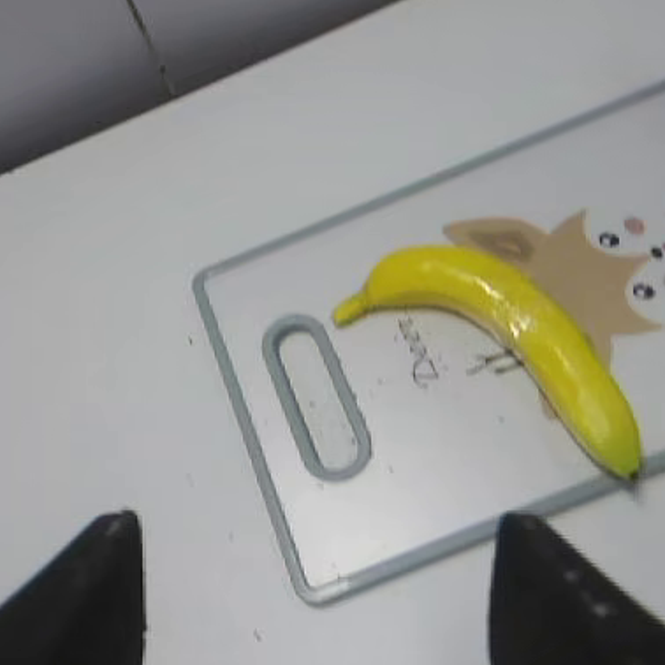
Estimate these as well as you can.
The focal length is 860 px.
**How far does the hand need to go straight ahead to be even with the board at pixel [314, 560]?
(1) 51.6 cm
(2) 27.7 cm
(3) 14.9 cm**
(2) 27.7 cm

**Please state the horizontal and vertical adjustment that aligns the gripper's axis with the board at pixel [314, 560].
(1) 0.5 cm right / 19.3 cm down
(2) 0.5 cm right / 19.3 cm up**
(1) 0.5 cm right / 19.3 cm down

